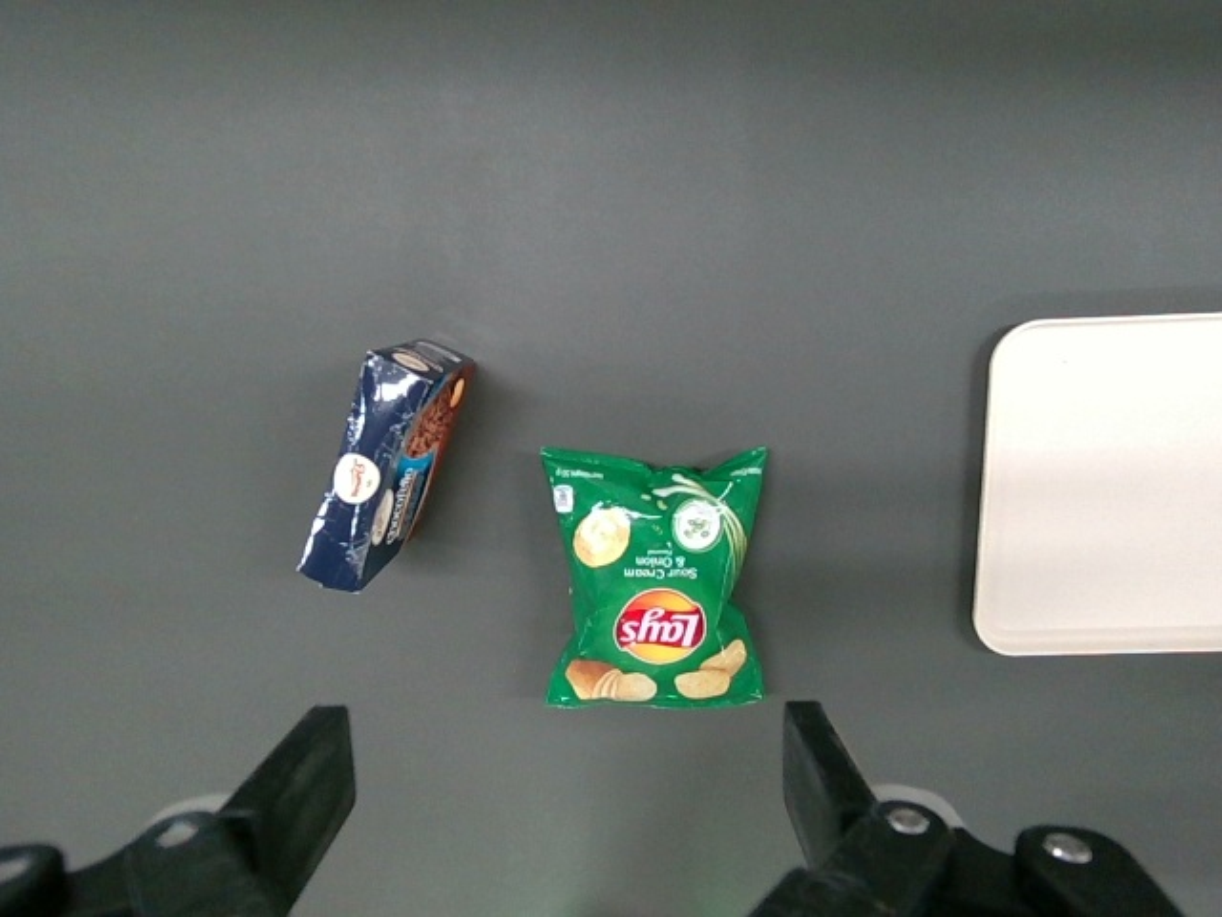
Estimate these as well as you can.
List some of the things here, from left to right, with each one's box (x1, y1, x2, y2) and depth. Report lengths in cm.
- dark blue snack box: [298, 340, 475, 592]; 45.1 cm
- green chip bag: [542, 447, 768, 707]; 51.5 cm
- white plastic tray: [974, 313, 1222, 655]; 56.6 cm

